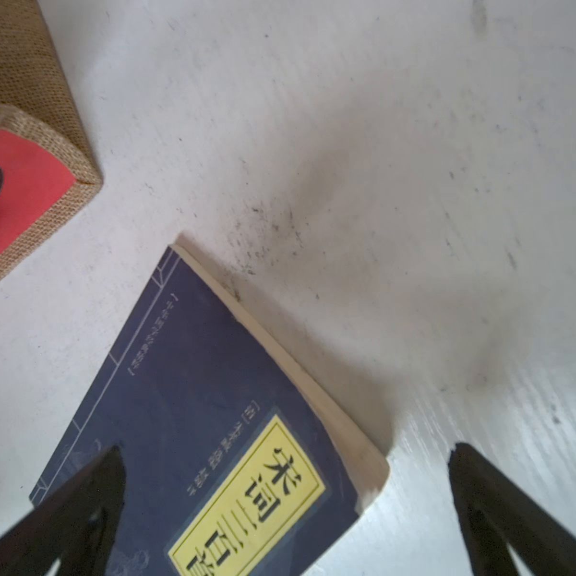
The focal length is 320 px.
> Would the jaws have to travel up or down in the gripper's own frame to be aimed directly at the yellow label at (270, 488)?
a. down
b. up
a. down
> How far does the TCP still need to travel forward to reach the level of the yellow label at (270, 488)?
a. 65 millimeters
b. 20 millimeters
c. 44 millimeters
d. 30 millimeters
d. 30 millimeters
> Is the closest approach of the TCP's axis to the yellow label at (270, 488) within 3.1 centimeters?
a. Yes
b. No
b. No
